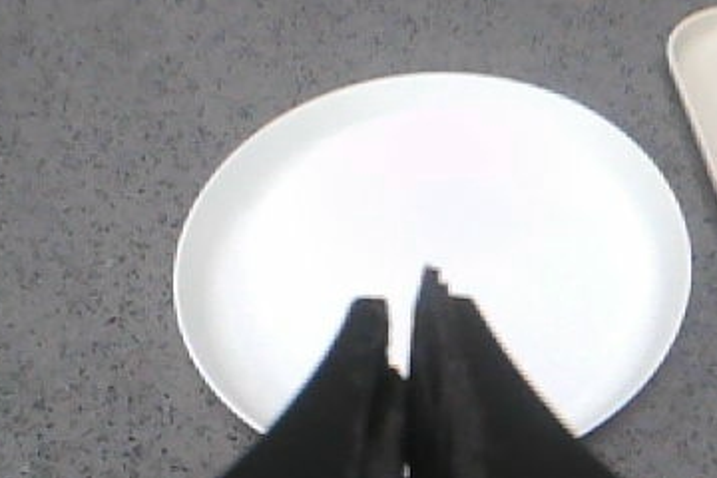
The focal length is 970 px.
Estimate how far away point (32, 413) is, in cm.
33.9
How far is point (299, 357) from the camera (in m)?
0.34
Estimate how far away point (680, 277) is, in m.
0.34
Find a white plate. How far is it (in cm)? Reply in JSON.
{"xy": [488, 180], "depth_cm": 40.1}
